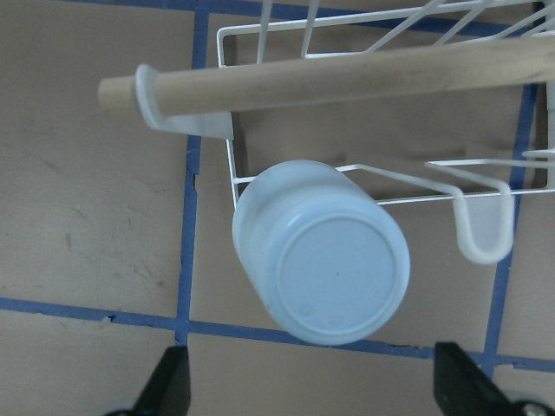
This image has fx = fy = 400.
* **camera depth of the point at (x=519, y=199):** 295 mm
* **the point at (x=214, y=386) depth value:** 323 mm
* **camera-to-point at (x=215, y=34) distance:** 287 mm
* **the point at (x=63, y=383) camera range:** 329 mm
